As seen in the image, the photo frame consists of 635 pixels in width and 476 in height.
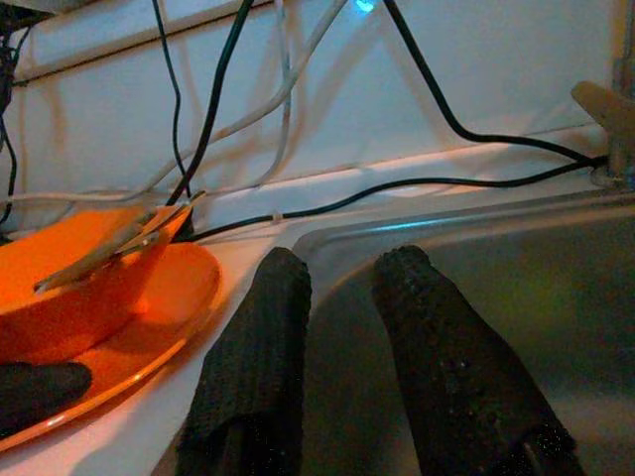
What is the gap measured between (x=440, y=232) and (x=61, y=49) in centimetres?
39.2

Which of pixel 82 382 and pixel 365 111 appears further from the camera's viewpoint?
pixel 365 111

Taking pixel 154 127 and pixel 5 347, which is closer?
pixel 5 347

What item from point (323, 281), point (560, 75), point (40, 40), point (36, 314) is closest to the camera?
point (36, 314)

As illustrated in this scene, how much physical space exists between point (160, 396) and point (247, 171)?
26.1 centimetres

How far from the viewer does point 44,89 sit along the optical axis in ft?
1.35

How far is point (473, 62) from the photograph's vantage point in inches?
12.80

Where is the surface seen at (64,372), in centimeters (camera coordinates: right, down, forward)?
(-13.1, 7.1, 20.3)

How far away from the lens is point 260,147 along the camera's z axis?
0.39 metres

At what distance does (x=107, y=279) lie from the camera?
22.7 cm

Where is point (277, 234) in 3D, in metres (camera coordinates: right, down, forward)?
(-0.038, 0.000, 0.373)

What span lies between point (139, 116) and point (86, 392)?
11.19 inches

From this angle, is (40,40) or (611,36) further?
(40,40)

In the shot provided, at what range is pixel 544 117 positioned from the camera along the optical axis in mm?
334

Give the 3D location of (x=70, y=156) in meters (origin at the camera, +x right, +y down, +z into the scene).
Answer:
(-0.275, -0.087, 0.438)

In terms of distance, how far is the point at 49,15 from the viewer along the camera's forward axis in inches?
14.57

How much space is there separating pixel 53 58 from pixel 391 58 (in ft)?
1.07

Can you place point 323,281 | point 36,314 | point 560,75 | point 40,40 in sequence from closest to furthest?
1. point 36,314
2. point 323,281
3. point 560,75
4. point 40,40

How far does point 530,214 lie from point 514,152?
7.7cm

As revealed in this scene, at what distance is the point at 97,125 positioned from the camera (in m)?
0.41

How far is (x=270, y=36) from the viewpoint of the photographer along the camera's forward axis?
341 millimetres

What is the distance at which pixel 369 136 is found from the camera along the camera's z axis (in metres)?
0.37

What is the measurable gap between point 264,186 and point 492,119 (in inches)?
8.81
